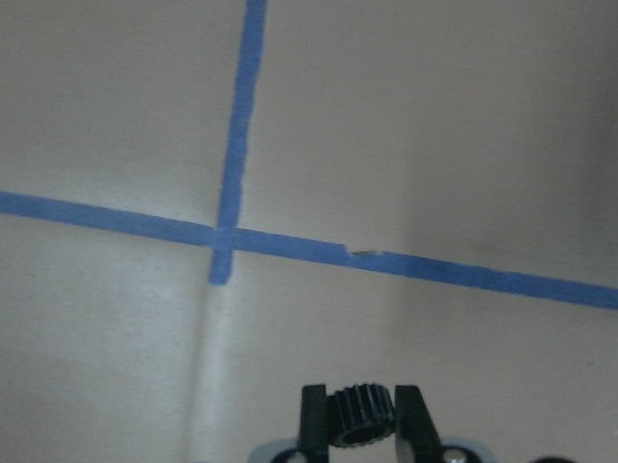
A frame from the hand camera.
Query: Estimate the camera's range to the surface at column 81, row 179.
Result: 9.2 inches.
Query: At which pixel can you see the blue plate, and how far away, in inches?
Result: The camera can't see the blue plate from here.
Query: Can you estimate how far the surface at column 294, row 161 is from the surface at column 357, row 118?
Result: 1.3 inches.
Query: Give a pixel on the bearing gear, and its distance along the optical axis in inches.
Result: column 362, row 416, 5.7 inches
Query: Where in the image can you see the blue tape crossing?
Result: column 223, row 238
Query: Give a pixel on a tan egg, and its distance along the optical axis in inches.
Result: This image doesn't seem to have a tan egg in it.
